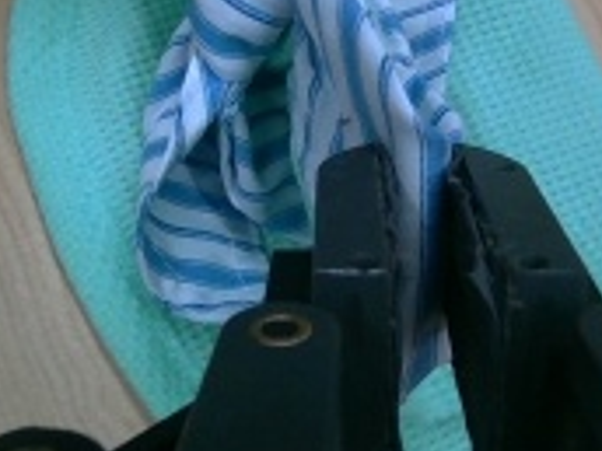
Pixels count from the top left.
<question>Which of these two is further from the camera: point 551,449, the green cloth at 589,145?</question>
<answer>green cloth at 589,145</answer>
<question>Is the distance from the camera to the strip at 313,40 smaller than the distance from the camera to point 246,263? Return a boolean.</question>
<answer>true</answer>
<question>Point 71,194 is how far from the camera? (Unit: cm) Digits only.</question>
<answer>15.5</answer>
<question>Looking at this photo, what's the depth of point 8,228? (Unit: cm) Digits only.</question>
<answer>15.3</answer>
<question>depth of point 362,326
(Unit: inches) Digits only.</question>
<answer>2.8</answer>
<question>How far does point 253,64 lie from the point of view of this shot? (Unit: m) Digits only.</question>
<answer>0.102</answer>
